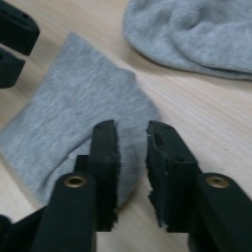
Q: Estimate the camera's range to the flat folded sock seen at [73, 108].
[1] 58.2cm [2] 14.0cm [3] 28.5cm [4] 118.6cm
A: 2
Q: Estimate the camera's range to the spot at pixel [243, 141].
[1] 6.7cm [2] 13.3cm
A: 2
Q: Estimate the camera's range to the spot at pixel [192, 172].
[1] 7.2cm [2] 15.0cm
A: 1
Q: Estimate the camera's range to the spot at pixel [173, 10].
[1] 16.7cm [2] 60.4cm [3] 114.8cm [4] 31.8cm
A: 1
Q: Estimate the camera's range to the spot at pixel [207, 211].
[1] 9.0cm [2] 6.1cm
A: 2
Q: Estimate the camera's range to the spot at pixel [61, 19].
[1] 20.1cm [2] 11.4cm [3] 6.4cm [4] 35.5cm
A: 1
